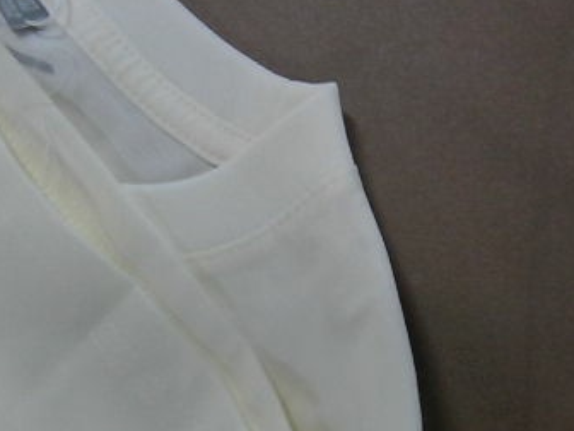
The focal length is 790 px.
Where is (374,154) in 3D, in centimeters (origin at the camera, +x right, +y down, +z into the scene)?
(2.2, -1.5, 19.5)

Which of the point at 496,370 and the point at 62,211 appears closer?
the point at 496,370

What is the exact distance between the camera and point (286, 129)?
201 millimetres

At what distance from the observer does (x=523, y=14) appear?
0.192m

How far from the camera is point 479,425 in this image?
0.576 feet

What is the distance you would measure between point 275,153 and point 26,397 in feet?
0.301

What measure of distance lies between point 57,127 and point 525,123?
4.87 inches

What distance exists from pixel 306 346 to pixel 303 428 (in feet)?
0.064

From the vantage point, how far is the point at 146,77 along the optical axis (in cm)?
21.6

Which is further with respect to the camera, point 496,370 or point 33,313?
point 33,313

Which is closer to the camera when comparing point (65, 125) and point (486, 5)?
point (486, 5)

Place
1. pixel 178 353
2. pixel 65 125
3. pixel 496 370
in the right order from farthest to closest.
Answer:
pixel 65 125
pixel 178 353
pixel 496 370

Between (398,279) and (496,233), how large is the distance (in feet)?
0.083

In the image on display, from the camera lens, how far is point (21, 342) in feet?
0.693

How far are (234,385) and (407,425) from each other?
0.044 m

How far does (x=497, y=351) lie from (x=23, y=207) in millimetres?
131

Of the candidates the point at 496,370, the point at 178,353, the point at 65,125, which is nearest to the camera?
the point at 496,370

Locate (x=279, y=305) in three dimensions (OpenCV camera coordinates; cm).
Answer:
(-0.2, 2.2, 19.3)

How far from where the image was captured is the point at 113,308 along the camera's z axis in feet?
0.672

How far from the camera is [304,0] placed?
20.8 centimetres

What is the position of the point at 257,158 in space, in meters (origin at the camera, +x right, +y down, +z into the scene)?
(-0.007, -0.014, 0.202)

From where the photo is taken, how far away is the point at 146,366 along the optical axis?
0.654ft

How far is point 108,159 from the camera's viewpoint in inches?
8.43
